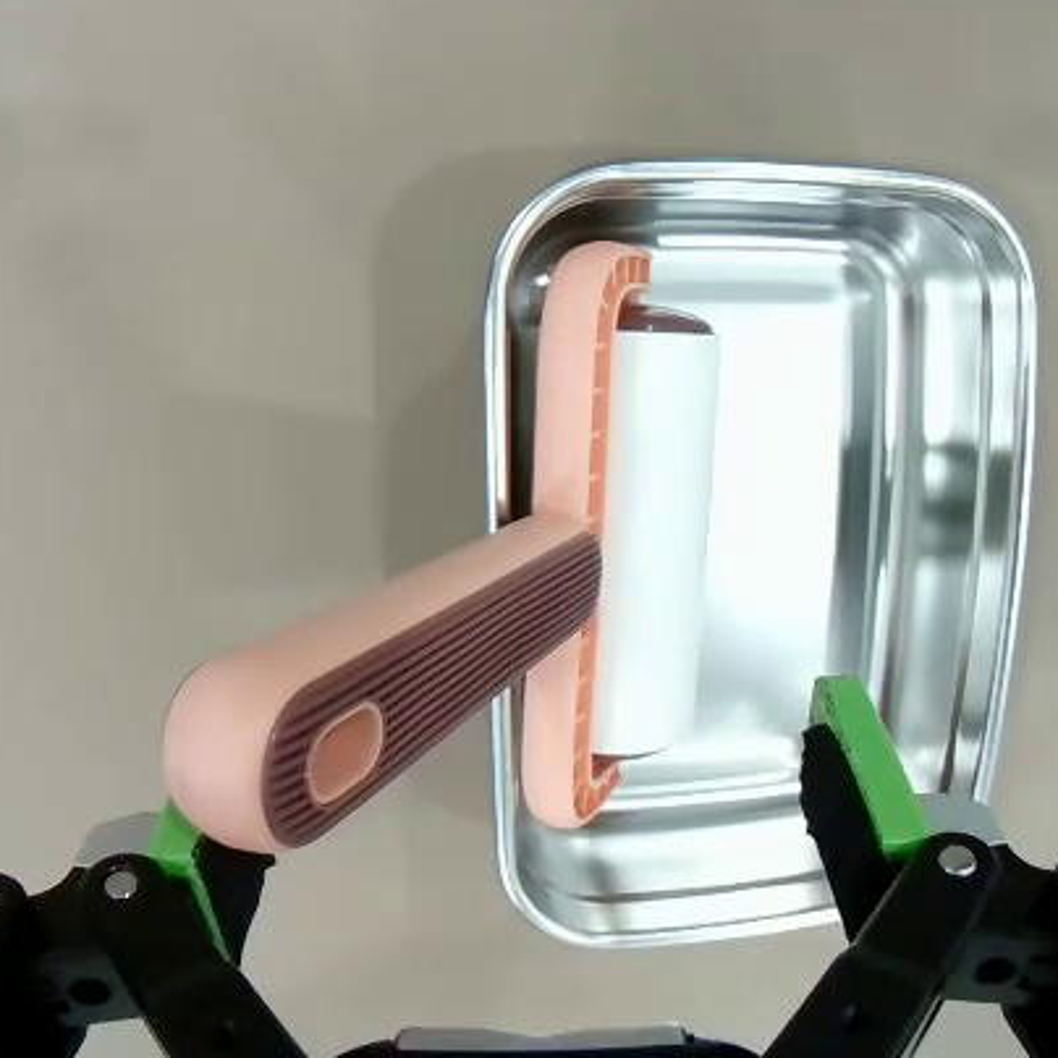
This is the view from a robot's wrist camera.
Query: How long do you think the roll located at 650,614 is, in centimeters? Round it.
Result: 10 centimeters
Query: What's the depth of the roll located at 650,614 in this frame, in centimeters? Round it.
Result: 21 centimeters
